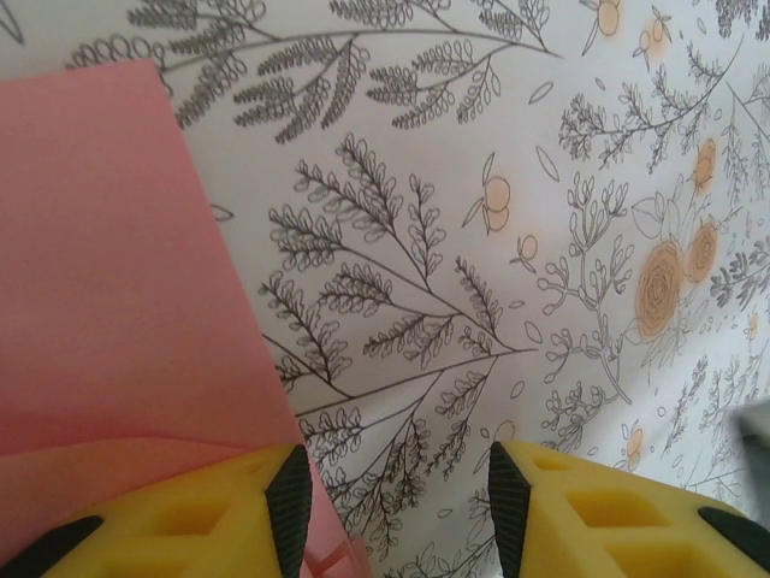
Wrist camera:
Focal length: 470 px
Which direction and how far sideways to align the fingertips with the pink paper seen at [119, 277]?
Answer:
Left 1.6 inches
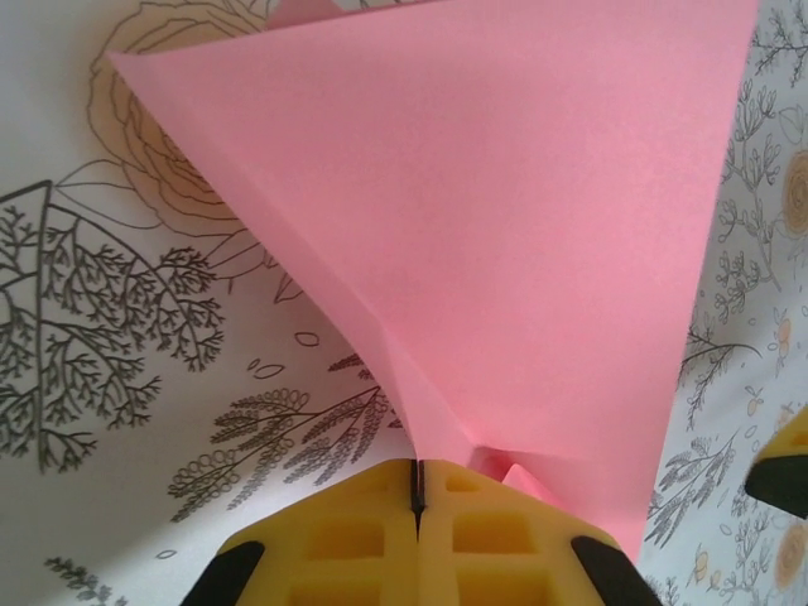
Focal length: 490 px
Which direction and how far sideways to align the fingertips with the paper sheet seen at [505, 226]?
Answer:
Right 0.6 inches
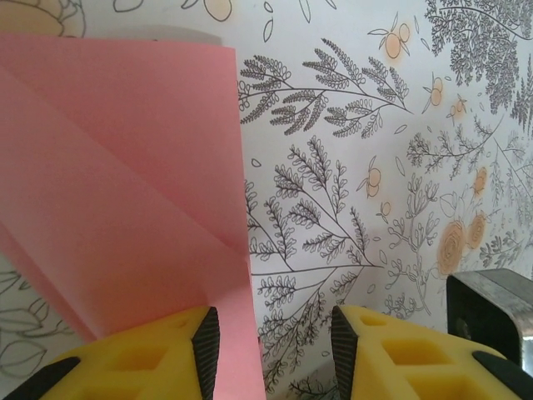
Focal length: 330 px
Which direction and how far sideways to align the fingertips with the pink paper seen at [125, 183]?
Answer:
Left 1.5 inches
